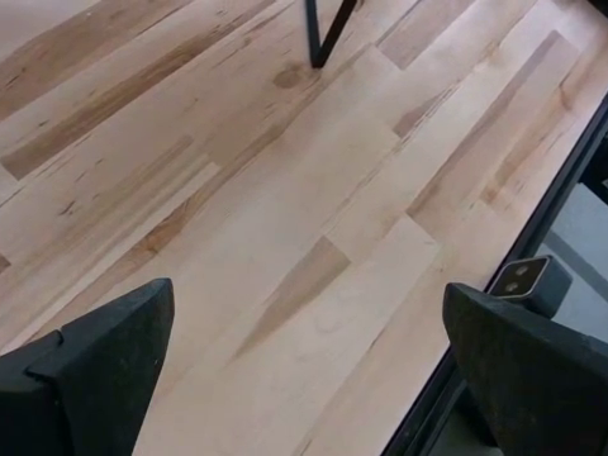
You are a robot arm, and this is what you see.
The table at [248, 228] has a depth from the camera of 312 mm.
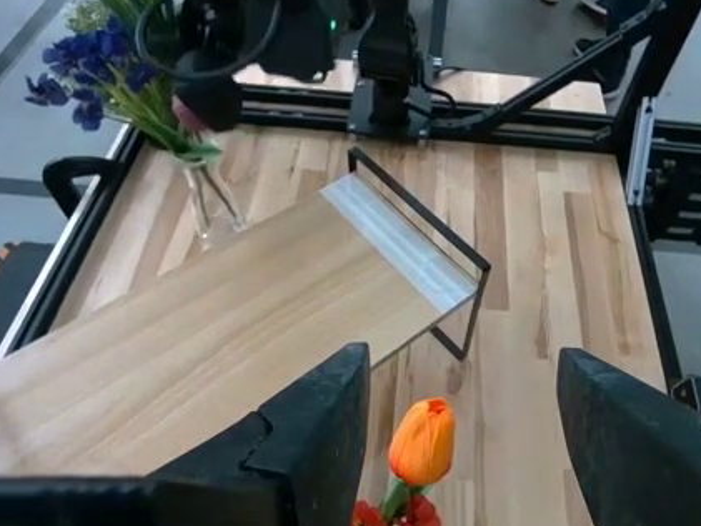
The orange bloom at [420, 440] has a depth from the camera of 264 mm.
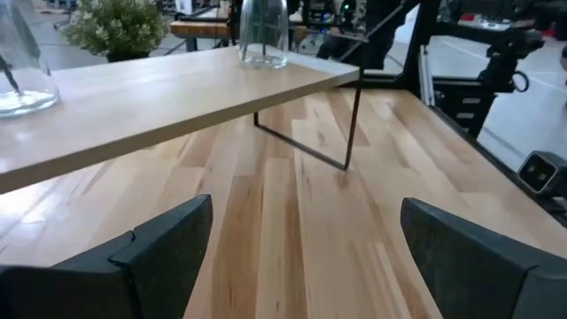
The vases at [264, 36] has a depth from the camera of 329 mm.
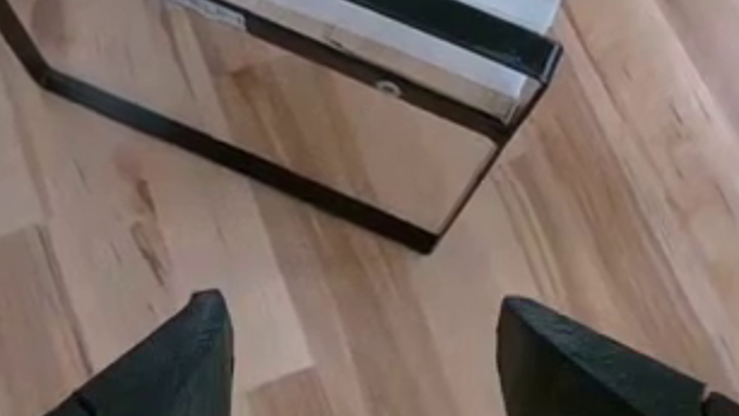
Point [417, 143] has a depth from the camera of 367 mm.
